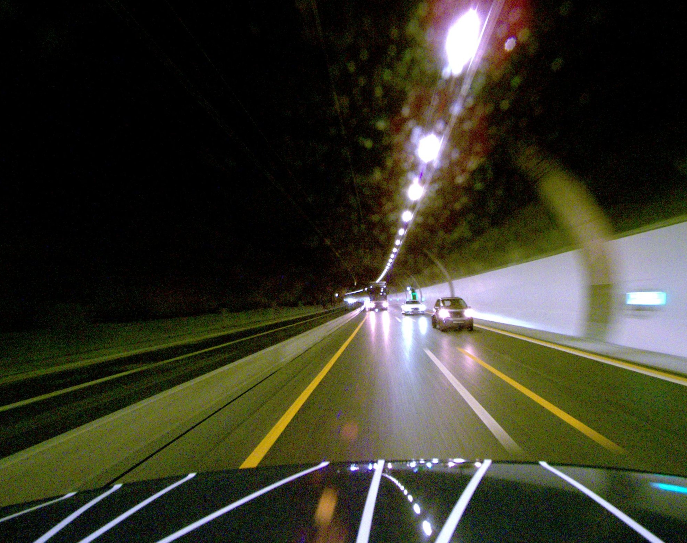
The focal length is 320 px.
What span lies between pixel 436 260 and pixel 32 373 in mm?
26859

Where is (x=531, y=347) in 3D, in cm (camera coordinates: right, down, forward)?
(562, 224, 854)

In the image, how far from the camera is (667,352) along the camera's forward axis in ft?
20.7

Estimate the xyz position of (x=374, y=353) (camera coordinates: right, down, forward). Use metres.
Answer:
(1.03, 2.52, 9.48)

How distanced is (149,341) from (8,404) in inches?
308

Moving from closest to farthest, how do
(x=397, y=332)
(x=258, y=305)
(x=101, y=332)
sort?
(x=101, y=332) < (x=397, y=332) < (x=258, y=305)

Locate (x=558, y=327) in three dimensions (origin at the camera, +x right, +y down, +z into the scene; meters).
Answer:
(8.28, 2.12, 10.98)

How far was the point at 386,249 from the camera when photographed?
40357mm

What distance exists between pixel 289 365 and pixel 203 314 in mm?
12184

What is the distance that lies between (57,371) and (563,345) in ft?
45.6

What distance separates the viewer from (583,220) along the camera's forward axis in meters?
9.03

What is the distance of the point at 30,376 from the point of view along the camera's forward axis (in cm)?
840

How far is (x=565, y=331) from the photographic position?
34.3ft

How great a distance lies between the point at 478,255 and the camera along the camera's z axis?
18860mm

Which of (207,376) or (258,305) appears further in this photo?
(258,305)

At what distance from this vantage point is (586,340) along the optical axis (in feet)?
29.7

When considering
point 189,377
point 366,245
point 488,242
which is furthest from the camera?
point 366,245

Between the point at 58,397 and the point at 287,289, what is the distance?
1098 inches

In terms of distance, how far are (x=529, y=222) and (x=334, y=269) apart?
3976 cm

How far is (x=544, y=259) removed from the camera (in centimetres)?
1201

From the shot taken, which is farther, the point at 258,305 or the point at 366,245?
the point at 366,245

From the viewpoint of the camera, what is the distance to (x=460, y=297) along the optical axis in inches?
1034
